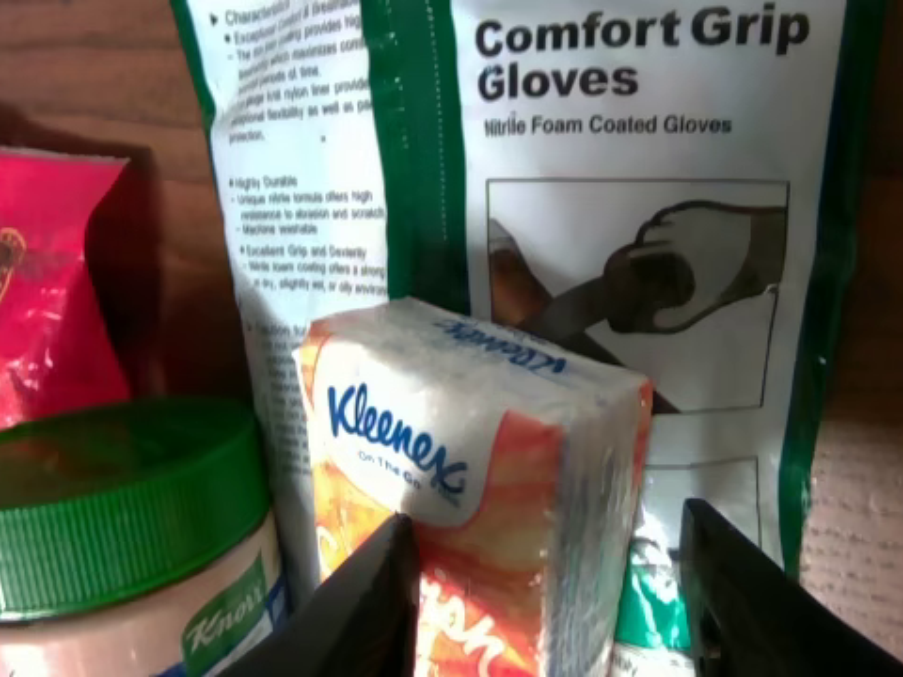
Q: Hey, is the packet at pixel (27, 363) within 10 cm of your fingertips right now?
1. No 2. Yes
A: 1.
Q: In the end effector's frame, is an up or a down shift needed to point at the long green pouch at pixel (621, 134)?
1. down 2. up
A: 2.
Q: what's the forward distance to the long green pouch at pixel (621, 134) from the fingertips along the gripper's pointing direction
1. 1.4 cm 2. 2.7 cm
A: 2.
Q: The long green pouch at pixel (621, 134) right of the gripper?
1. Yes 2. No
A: 1.
